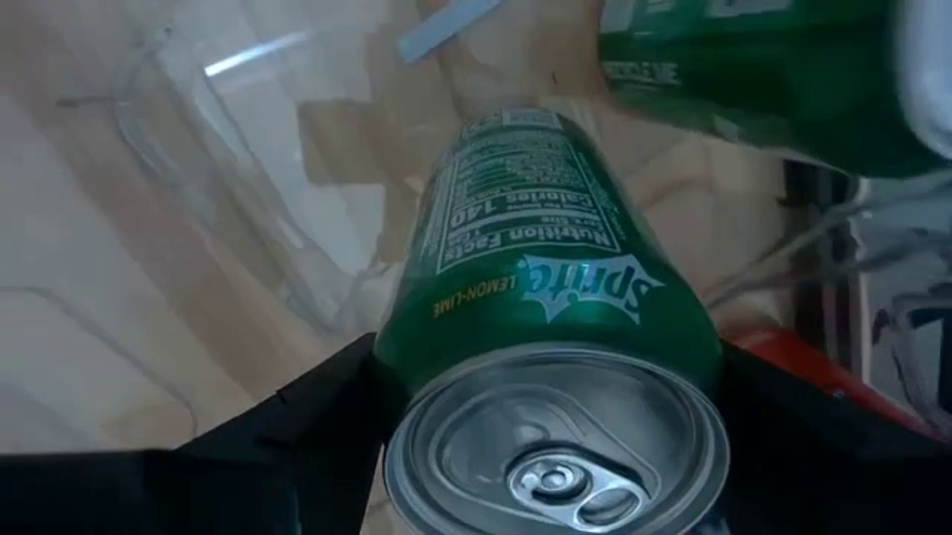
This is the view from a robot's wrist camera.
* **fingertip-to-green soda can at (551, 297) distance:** 0.042 m
